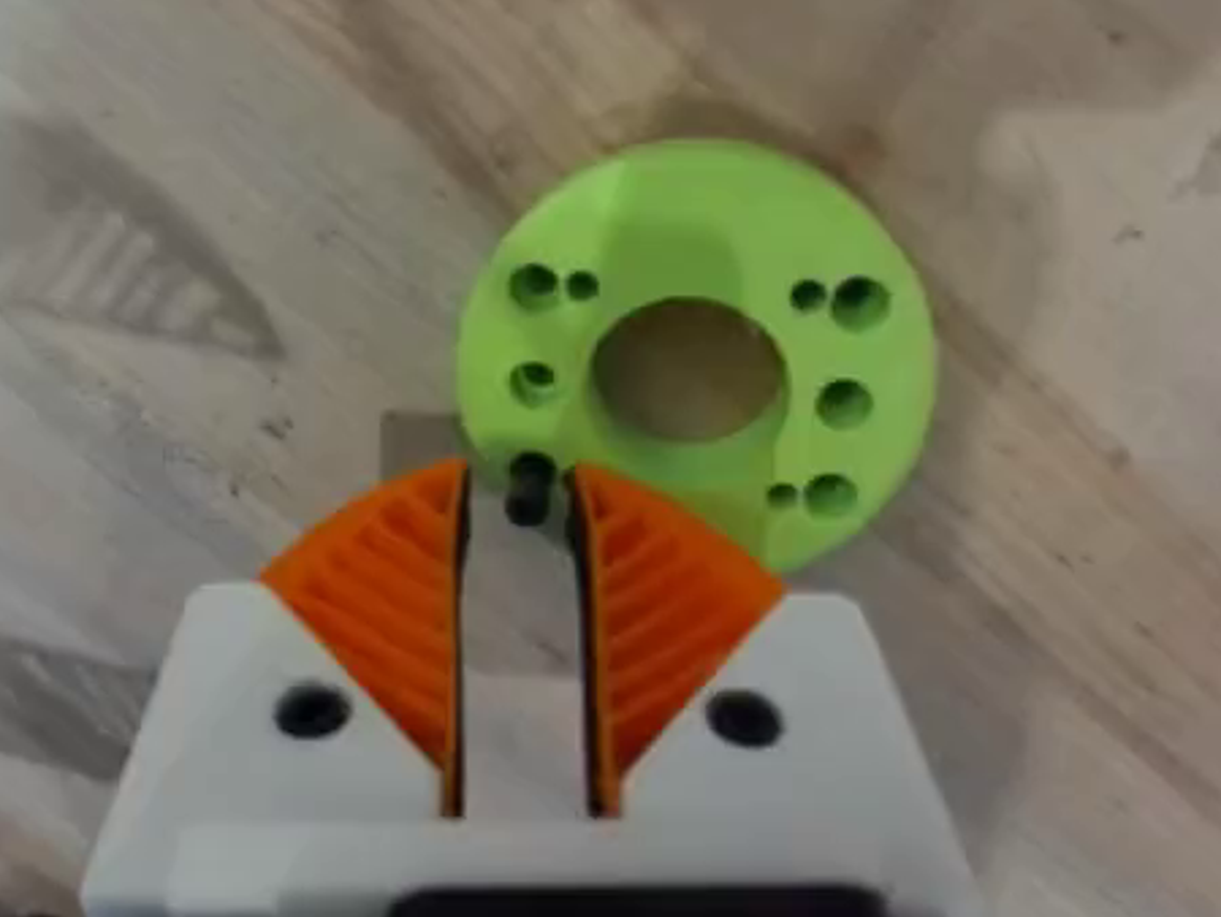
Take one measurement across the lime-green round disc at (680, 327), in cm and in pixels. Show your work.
True size: about 8.4 cm
Endpoints: (491, 261), (929, 414)
Size in pixels = sqrt((929 - 491)^2 + (414 - 261)^2) = 464 px
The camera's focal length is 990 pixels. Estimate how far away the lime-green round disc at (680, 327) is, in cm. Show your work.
Depth = focal length * true size / size in pixels = 990 * 8.4 / 464 = 17.9 cm
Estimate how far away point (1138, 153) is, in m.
0.17
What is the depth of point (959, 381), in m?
0.20
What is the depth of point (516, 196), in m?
0.20
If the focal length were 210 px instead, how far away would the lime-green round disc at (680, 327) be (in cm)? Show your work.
Depth = focal length * true size / size in pixels = 210 * 8.4 / 464 = 3.8 cm
